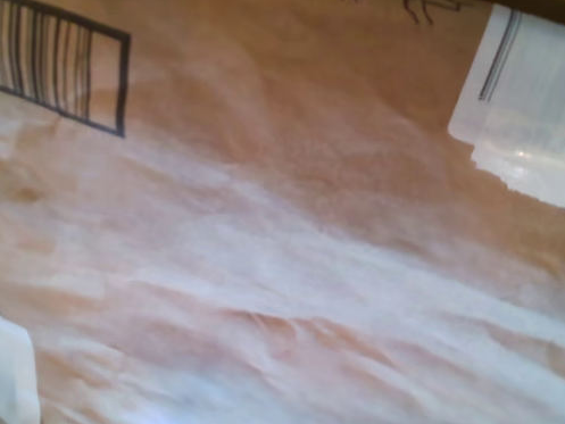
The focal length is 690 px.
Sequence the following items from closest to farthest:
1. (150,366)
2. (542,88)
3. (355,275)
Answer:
(542,88) < (355,275) < (150,366)

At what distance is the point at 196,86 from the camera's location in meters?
0.206

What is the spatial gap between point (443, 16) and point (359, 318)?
12.5 cm

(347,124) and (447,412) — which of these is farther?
(447,412)

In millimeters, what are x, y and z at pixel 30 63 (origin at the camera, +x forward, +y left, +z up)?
(224, 82, 48)

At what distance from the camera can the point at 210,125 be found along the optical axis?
0.695 feet

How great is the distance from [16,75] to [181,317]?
13.5 centimetres

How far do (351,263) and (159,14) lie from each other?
0.102 meters

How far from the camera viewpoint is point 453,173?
193 mm

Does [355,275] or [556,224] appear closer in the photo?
[556,224]

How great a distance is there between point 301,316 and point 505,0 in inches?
5.69

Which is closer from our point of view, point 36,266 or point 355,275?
point 355,275

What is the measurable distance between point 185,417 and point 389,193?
0.220 m

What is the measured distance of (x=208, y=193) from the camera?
0.235 metres

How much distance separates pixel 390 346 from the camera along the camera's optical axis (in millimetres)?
272

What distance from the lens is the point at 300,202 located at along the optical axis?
0.724ft

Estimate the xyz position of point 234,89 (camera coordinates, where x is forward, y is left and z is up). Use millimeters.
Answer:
(202, 14, 36)

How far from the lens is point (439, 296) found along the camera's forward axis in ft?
0.762

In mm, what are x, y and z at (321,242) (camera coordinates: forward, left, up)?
(233, -13, -10)

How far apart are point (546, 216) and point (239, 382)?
0.187 meters

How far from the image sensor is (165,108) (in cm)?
21.4

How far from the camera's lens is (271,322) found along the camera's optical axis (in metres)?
0.293

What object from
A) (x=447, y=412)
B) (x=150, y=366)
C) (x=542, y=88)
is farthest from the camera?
(x=150, y=366)
